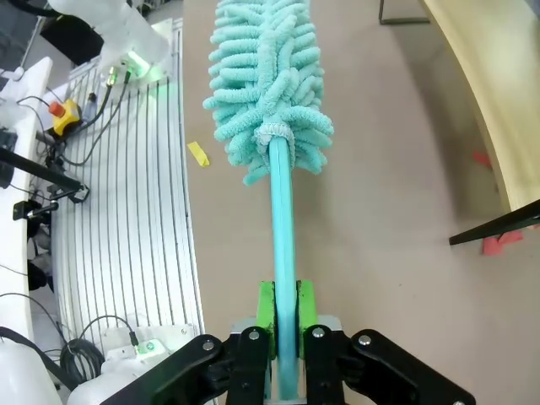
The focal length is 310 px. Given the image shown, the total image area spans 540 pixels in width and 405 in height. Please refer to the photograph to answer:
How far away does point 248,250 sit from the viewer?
423mm

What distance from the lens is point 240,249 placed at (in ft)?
1.396

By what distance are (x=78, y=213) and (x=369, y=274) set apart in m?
0.679

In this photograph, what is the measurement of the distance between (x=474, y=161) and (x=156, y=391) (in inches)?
18.62

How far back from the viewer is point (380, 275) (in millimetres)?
380

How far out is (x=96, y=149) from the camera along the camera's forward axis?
2.281 feet

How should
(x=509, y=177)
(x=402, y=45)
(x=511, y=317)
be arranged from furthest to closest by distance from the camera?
(x=402, y=45) → (x=511, y=317) → (x=509, y=177)

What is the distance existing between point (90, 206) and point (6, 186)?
0.976ft

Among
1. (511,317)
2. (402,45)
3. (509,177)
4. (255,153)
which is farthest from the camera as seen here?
(402,45)

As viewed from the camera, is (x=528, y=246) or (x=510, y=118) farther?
(x=528, y=246)

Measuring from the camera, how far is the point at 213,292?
42.0cm

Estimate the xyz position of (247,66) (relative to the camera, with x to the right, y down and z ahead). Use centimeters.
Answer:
(-1.2, -8.0, 15.7)

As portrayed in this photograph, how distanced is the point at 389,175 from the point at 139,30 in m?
0.648

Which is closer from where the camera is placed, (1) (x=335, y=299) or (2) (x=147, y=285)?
(1) (x=335, y=299)

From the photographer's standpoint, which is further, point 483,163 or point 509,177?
point 483,163

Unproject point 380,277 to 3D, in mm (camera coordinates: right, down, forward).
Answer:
(148, 90, 380)

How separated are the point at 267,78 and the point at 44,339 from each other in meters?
0.970

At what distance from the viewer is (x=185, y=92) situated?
1.641 feet

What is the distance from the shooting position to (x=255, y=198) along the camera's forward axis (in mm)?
436

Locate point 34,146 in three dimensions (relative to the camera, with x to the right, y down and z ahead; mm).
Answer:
(-679, -181, 682)

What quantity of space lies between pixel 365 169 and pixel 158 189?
0.435m

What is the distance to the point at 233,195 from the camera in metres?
0.444

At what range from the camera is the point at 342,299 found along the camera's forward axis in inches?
15.14
